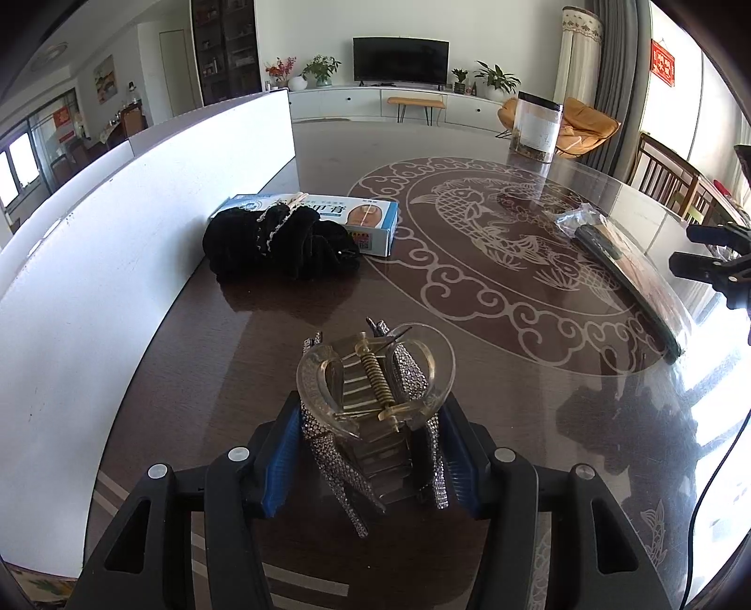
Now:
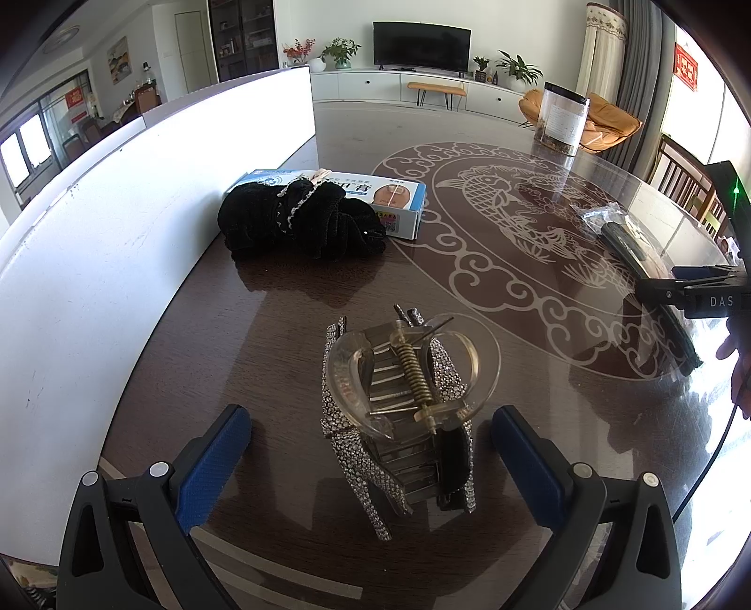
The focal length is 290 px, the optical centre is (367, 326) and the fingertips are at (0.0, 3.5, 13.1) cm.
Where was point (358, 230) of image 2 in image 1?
[332, 250]
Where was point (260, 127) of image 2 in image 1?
[241, 153]
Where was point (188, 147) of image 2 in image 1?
[174, 175]
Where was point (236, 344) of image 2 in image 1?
[223, 361]
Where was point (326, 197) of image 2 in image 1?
[301, 221]
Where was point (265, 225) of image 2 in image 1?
[246, 249]
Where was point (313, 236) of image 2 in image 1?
[291, 258]
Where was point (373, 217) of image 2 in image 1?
[347, 238]
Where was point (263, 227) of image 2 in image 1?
[245, 251]
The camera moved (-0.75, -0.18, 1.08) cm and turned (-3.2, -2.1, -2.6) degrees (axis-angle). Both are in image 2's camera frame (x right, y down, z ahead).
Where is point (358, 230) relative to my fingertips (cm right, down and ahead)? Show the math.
Match in image 1: (332, 250)
Lens distortion: small
Corrected for the turn = (332, 250) rotated by (3.2, 2.1, 2.6) degrees = (346, 231)
Parallax in x = 346 - 358 = -12 px
Pixels from centre = 346 - 367 = -21 px
Depth = (focal length * move right - pixels from centre * move ahead) / parallax = (290 * (-0.75) - (-21) * 1.08) / (-12) = (-217.5 - (-22.68)) / (-12) = -194.82 / (-12) = 16.2 cm
Right of the camera ~ -0.5 cm
Down from the camera ~ -5.6 cm
From the fingertips = (right, down, depth) - fingertips = (-0.5, -5.6, 16.2) - (0.0, 3.5, 13.1) = (-0.5, -9.1, 3.1) cm
Between the fingers? no
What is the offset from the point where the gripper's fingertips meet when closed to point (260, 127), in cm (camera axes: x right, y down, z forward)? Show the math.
Match in image 1: (241, 153)
Lens distortion: too large to triangulate
Depth ~ 21.5 cm
Right of the camera ~ -10.2 cm
Down from the camera ~ -19.0 cm
From the fingertips = (right, down, depth) - fingertips = (-10.2, -19.0, 21.5) - (0.0, 3.5, 13.1) = (-10.2, -22.5, 8.4) cm
Between the fingers? no
